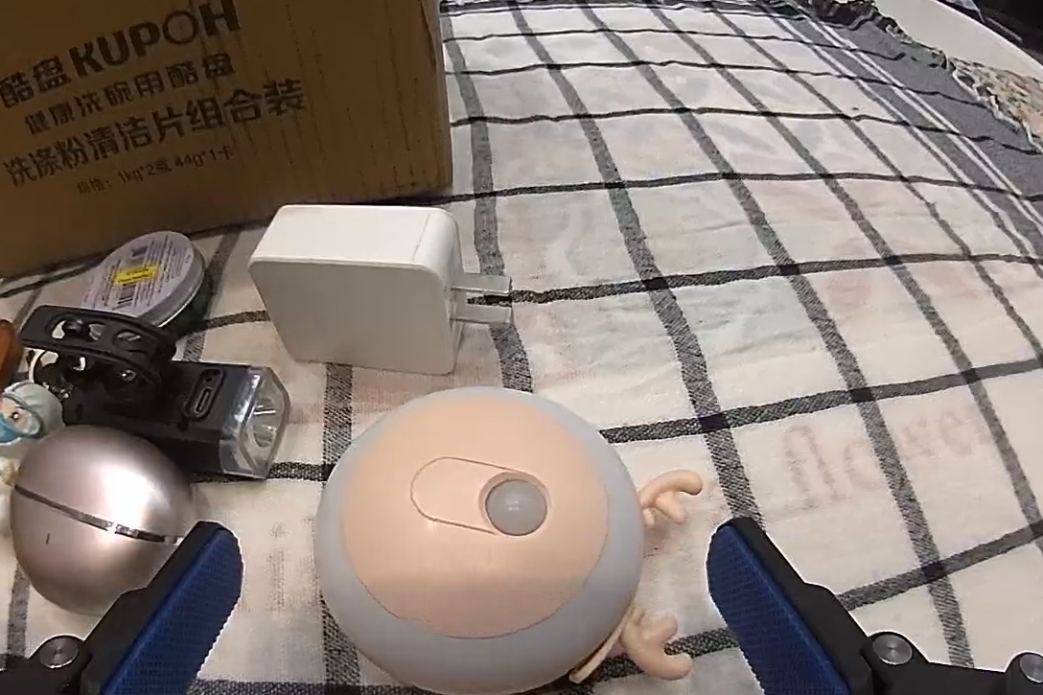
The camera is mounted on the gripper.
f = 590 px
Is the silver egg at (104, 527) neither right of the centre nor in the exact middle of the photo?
yes
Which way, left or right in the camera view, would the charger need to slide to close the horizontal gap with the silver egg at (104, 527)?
left
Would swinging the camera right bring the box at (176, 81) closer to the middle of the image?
no
